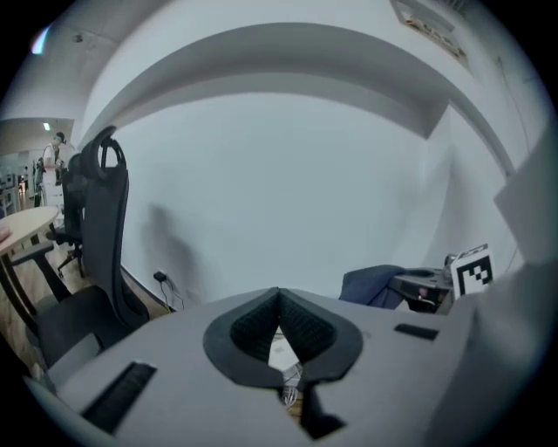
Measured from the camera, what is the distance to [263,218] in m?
0.44

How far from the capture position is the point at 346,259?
0.43 metres

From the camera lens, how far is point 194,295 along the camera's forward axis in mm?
614

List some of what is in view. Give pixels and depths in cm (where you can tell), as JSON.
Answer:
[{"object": "cloth", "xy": [374, 284], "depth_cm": 19.4}, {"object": "router", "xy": [282, 354]}]

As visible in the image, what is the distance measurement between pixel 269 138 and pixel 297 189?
186 millimetres

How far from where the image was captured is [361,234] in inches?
15.60

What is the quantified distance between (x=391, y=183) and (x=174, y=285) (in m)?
1.15

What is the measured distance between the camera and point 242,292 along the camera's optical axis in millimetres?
543

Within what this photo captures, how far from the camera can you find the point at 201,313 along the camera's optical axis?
62 mm

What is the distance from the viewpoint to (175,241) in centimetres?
54.4

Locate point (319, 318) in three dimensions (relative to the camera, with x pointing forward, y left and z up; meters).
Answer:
(0.063, -0.023, -0.053)

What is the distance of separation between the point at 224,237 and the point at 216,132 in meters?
0.40

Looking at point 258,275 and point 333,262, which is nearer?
point 333,262

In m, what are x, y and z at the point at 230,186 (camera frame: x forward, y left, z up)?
(0.434, 0.169, 0.129)

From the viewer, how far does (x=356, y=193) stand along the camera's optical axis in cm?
36.7

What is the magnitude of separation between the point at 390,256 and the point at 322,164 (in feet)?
1.34

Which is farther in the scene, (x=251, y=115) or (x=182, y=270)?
(x=182, y=270)

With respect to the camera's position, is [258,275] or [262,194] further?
[258,275]
